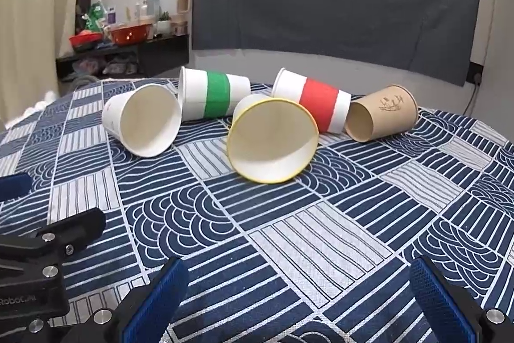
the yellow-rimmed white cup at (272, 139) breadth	75 mm
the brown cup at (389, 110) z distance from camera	305 mm
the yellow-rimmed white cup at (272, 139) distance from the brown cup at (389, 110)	158 mm
